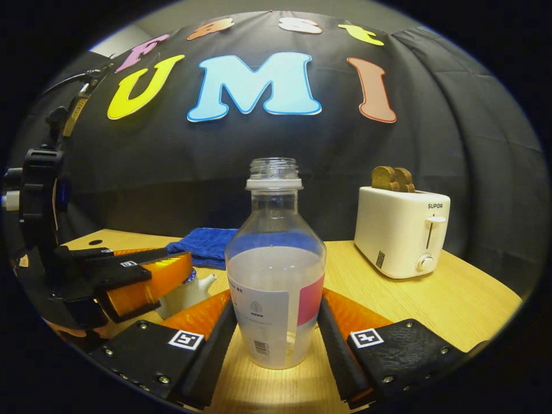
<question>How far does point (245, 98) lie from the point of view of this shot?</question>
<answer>Point (245, 98) sits about 393 millimetres away.</answer>
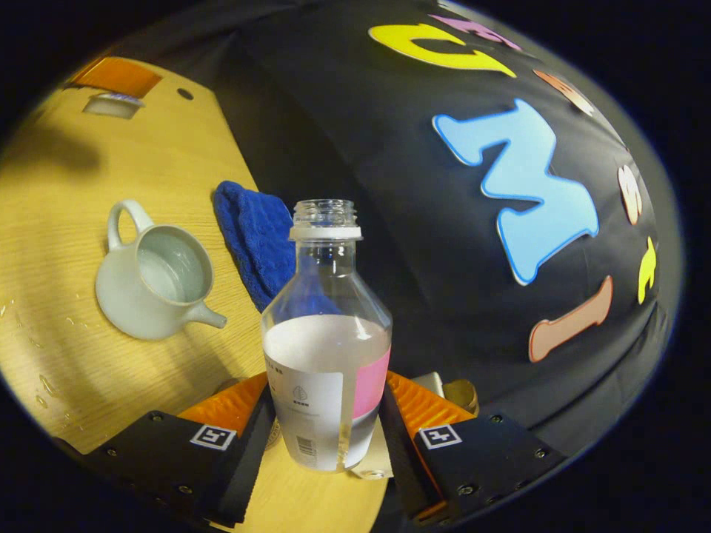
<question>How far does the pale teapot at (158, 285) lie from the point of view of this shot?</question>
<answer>The pale teapot at (158, 285) sits about 126 millimetres away.</answer>
